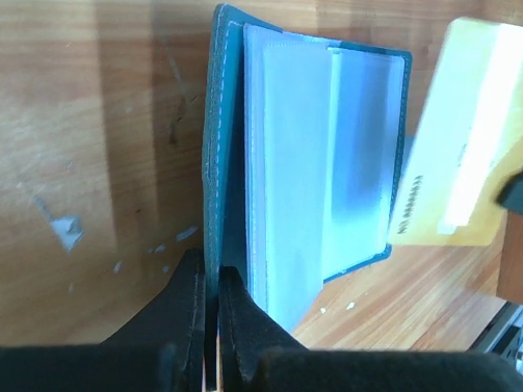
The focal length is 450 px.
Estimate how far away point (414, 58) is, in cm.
23.3
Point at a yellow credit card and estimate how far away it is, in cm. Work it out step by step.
Location: (487, 135)
Endpoints: (449, 245), (515, 25)
Apparent size = √((515 - 449)² + (245 - 25)²) = 230 px
Real size ≈ 8.6 cm
Distance = focal length × real size / apparent size = 450 × 8.6 / 230 = 16.8 cm
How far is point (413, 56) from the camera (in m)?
0.232
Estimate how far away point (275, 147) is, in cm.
12.1
